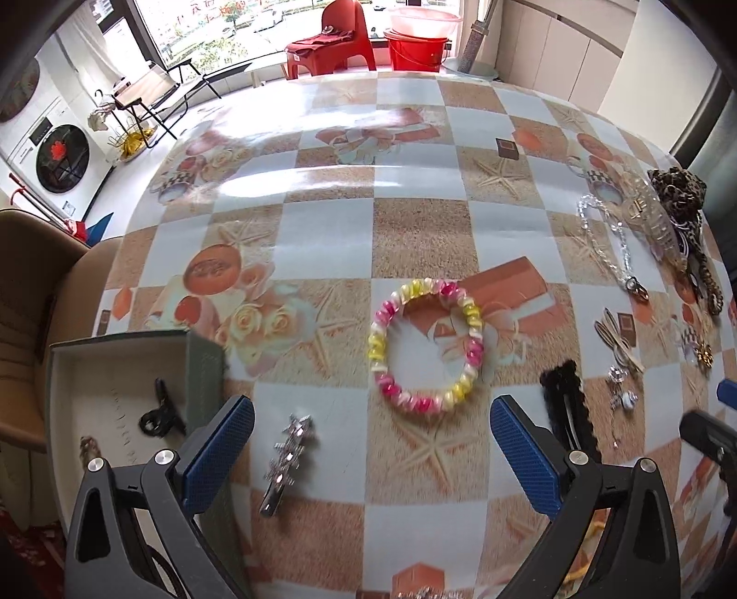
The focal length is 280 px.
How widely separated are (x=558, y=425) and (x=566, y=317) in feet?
0.226

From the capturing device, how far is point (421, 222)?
0.588ft

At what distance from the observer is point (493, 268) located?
0.165 m

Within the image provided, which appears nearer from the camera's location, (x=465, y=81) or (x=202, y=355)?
(x=202, y=355)

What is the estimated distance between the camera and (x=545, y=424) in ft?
0.432

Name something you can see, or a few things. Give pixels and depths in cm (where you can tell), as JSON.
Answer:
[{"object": "bead bracelet", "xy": [426, 345]}, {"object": "tray", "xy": [60, 369]}, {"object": "rhinestone clip", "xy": [288, 463], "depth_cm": 12.9}, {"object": "table", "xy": [415, 230], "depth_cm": 17.8}]

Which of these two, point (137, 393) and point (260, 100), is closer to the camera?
point (137, 393)

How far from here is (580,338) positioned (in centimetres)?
14.6

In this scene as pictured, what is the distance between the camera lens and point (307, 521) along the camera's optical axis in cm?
12.3

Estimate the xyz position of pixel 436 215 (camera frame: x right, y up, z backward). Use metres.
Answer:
(0.044, 0.066, -0.180)

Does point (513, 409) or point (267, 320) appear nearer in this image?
point (513, 409)

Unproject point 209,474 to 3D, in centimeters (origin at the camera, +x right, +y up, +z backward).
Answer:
(-5.1, -5.0, -6.8)

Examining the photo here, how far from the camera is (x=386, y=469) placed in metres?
0.132

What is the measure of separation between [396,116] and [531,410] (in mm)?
257

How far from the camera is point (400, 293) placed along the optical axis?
16.0 cm

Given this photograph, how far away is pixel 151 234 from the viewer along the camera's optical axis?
0.649 ft

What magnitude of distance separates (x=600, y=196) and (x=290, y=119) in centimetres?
30.8

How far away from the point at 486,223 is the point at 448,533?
19.4 centimetres
